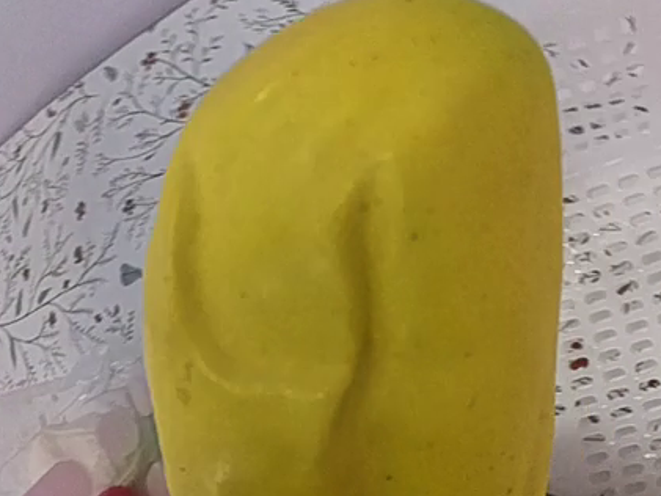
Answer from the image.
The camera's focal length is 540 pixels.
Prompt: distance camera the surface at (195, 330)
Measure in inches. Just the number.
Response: 2.4

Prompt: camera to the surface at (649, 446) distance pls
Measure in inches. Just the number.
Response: 8.1

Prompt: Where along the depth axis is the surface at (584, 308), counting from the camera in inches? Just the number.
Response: 9.1

